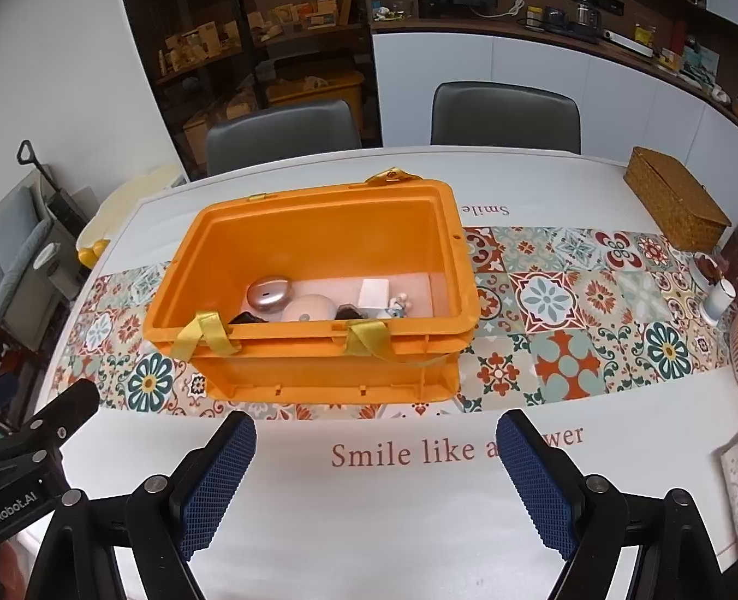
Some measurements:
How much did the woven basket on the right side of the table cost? Can't tell from the photo
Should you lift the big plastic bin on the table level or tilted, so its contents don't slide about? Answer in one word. Level
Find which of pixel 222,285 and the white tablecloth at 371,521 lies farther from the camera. pixel 222,285
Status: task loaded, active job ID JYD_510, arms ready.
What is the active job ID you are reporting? JYD_510
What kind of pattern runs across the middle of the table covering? Colourful floral patchwork tiles
